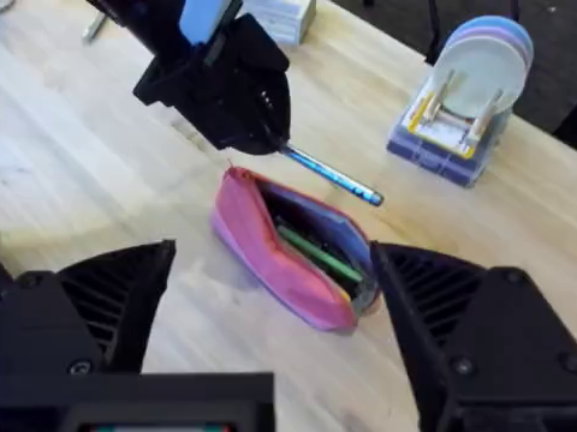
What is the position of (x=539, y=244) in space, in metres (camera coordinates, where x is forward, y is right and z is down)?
(0.593, 0.328, 0.037)

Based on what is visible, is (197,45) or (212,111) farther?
(212,111)

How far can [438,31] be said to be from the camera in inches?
80.80

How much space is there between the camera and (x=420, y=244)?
57.9cm

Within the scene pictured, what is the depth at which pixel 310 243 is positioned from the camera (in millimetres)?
522

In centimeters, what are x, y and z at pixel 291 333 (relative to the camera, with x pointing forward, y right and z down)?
(50.7, 0.3, 13.5)

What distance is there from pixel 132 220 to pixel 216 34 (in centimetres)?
35.0

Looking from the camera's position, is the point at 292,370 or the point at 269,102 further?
the point at 292,370

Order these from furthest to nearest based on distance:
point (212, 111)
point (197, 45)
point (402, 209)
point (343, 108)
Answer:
point (343, 108)
point (402, 209)
point (212, 111)
point (197, 45)

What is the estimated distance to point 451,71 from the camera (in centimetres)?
60.7

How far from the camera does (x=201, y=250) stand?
550mm

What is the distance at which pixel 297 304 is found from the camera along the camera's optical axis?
49.5 centimetres

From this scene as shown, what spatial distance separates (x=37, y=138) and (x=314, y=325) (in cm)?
47.3

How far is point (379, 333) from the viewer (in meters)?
0.515

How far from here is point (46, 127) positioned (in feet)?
2.066

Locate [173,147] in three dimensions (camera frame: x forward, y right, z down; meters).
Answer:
(0.631, -0.167, -0.101)

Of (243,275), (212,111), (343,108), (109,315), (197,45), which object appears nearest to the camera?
(109,315)

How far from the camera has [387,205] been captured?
0.606 metres

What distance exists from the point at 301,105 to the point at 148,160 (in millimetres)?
251

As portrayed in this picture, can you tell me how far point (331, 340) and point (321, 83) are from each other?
16.53 inches

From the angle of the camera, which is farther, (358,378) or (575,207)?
(575,207)

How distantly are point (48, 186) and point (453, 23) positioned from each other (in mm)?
2333

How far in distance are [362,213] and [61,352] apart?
51.1 centimetres
